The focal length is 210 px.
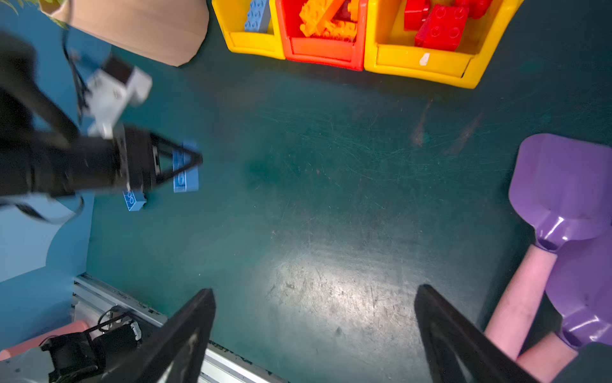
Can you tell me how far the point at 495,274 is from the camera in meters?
0.221

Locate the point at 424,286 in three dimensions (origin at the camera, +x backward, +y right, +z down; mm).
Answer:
(-90, 49, 43)

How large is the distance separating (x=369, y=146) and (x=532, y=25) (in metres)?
0.196

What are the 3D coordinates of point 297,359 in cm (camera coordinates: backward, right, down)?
(-30.5, -1.3, 24.2)

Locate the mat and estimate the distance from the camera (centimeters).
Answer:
(331, 199), 30.0 centimeters

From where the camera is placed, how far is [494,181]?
0.743 ft

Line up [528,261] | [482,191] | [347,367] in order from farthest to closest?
[347,367] → [482,191] → [528,261]

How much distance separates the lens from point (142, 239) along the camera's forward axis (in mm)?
477

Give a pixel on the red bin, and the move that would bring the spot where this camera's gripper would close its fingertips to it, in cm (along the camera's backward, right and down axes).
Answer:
[323,51], offset (-18.4, 2.2, -20.3)

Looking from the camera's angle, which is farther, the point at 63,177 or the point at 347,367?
the point at 347,367

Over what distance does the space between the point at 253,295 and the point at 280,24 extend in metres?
0.372

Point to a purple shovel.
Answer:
(563, 179)

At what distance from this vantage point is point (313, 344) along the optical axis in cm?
29.7

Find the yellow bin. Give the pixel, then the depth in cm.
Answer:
(253,45), 32.9 cm

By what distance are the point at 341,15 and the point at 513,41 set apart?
20.0cm

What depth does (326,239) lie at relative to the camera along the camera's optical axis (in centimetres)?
29.9

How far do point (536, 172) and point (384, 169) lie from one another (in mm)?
137

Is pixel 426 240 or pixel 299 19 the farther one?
pixel 299 19

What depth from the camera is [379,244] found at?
0.270m

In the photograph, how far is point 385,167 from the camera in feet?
0.897

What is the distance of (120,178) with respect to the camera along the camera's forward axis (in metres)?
0.233
